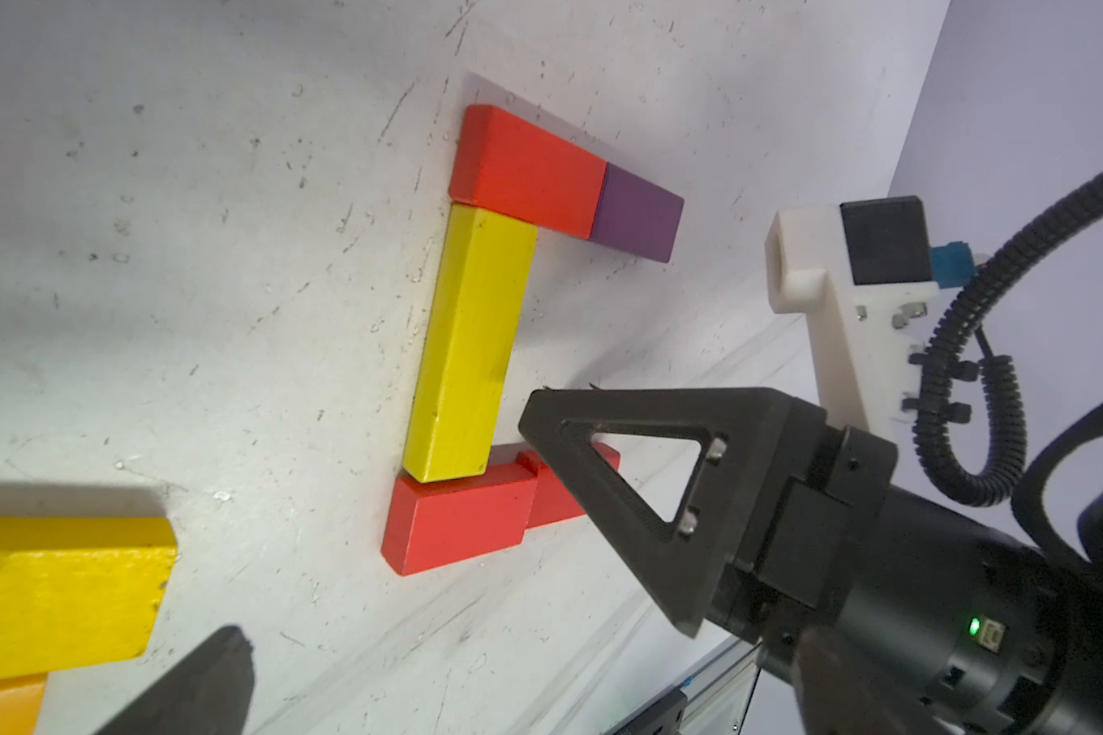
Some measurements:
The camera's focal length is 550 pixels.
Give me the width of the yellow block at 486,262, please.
3.1 centimeters
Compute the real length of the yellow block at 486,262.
8.8 centimeters
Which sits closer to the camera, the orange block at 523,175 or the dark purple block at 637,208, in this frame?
the orange block
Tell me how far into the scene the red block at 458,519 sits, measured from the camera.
20.4 centimeters
